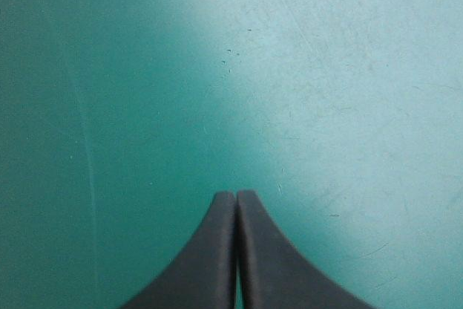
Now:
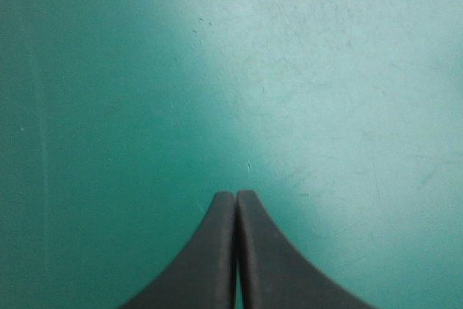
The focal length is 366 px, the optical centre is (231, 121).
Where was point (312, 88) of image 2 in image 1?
[337, 112]
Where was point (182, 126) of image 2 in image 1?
[215, 151]
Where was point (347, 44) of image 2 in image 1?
[369, 69]
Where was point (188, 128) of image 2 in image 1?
[221, 153]
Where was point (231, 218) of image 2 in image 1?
on the gripper
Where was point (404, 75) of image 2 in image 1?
[427, 96]
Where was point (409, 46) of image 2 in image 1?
[430, 68]
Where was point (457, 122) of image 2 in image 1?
out of view
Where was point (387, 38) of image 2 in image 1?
[408, 62]
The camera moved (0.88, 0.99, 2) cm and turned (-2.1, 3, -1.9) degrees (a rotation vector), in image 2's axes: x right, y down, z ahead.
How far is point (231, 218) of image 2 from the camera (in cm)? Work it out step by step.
In image 1: it moves with the camera, so can't triangulate
Depth by eye ~ 9.8 cm
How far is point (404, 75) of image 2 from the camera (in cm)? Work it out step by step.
In image 1: (427, 96)
Lens distortion: small
Without the rotation = (427, 96) rotated by (2.1, -3, 1.9) degrees = (404, 89)
Disparity in y = 89 - 75 = 14 px
Pixels from centre = 89 - 121 = -32 px
Depth = (focal length * move down - pixels from centre * move ahead) / disparity = (366 * 0.99 - (-32) * 2) / 14 = (362.34 - (-64)) / 14 = 426.34 / 14 = 30.5 cm
